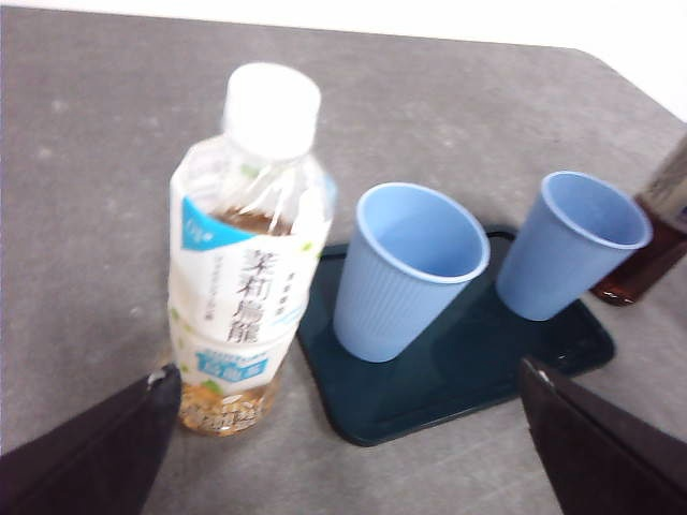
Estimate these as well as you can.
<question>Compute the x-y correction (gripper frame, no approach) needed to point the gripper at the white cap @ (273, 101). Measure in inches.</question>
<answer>Shift 1.0in left and 2.5in up.</answer>
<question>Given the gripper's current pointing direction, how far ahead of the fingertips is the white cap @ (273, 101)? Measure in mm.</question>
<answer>Something like 61mm.</answer>
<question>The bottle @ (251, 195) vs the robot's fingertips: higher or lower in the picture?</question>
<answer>In the picture, the bottle @ (251, 195) appears higher than the robot's fingertips.</answer>
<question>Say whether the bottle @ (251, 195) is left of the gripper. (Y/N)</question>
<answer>Y</answer>
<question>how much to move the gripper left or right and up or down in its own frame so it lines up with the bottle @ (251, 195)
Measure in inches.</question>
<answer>The gripper should go 1.4in left and 1.2in up.</answer>
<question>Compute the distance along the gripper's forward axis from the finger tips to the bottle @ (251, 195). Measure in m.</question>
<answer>Looks like 0.063m.</answer>
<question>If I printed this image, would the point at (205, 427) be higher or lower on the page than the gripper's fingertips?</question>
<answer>The point at (205, 427) is lower in the image.</answer>
